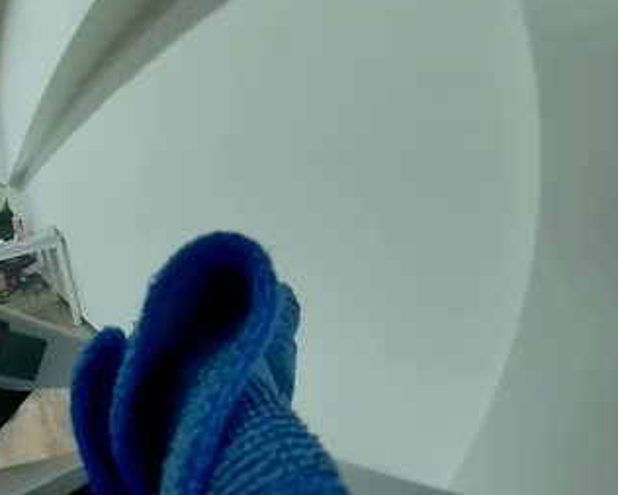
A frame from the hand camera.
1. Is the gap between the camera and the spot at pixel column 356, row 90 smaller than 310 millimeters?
no
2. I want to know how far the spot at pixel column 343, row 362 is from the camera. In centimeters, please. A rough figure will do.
Approximately 59 centimeters.
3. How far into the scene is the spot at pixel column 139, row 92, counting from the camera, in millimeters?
786 millimeters, roughly.
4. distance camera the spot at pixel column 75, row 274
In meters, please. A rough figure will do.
1.70 meters or so.
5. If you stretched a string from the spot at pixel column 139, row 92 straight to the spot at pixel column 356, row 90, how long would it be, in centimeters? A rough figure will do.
Around 69 centimeters, point to point.
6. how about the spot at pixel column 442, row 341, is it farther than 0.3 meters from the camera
yes
